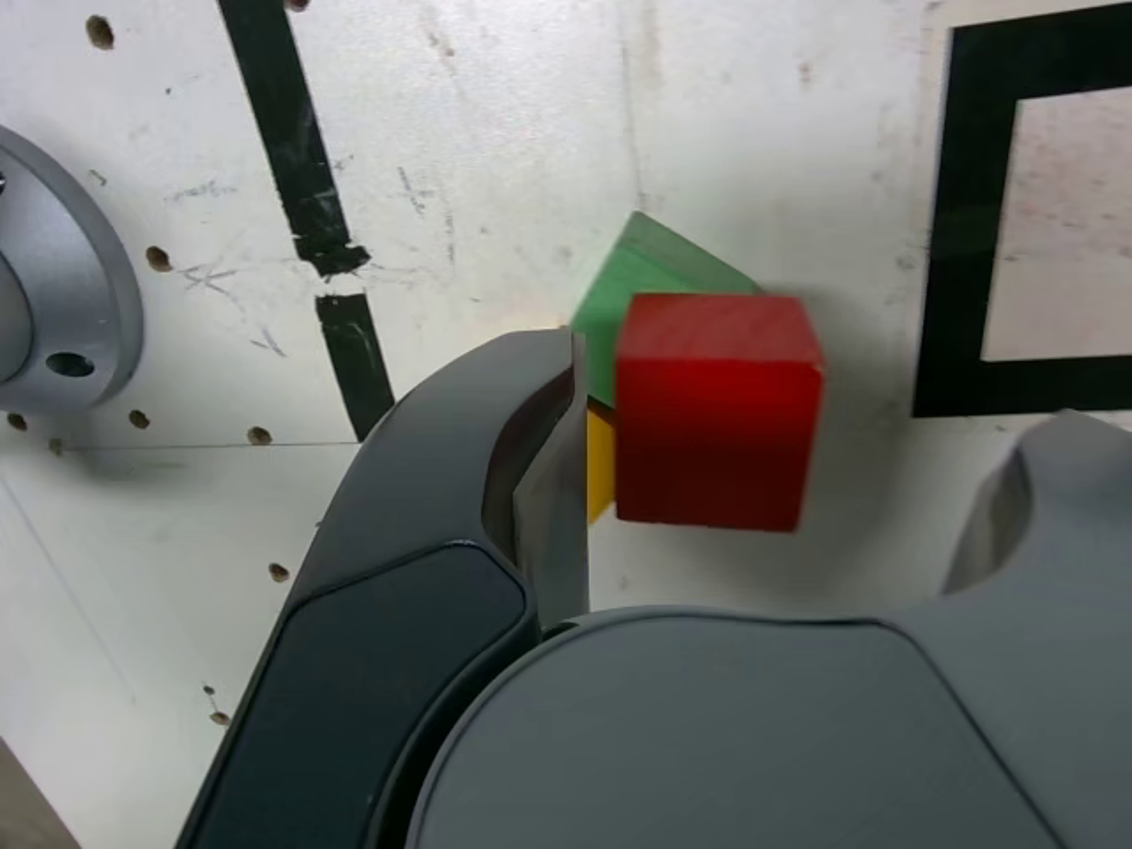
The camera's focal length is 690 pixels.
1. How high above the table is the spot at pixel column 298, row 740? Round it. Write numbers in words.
Six inches.
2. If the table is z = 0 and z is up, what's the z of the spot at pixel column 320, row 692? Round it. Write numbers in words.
Six inches.
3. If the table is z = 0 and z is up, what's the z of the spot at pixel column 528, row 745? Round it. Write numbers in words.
Six inches.
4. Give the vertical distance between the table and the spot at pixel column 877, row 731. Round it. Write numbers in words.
Six inches.
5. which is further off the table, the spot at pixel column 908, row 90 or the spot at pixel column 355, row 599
The spot at pixel column 355, row 599.
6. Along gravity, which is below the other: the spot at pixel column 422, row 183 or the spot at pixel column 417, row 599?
The spot at pixel column 422, row 183.
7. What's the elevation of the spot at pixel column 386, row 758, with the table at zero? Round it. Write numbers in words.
Seven inches.
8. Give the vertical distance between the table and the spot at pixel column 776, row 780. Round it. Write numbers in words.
Seven inches.
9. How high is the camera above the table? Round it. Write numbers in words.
Eight inches.
